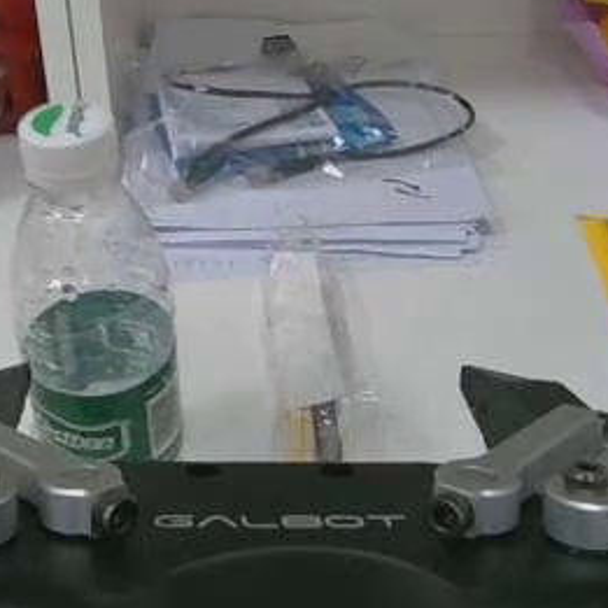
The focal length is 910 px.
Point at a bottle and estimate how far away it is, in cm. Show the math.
Pixel: (92, 301)
Opposite edges: (14, 288), (165, 276)
Apparent size = sqrt((165 - 14)**2 + (288 - 276)**2) = 151 px
Real size ~ 5.2 cm
Depth = focal length * real size / apparent size = 910 * 5.2 / 151 = 31.3 cm
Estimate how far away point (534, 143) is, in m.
0.635
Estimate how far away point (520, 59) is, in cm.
75.5
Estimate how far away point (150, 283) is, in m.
0.320
